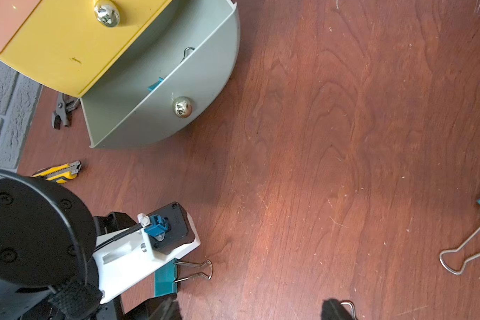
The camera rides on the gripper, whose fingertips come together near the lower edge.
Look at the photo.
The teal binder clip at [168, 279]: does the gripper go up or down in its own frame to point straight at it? Down
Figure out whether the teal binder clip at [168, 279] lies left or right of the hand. Left
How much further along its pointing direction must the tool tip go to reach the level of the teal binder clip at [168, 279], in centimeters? Roughly 15.6 centimeters
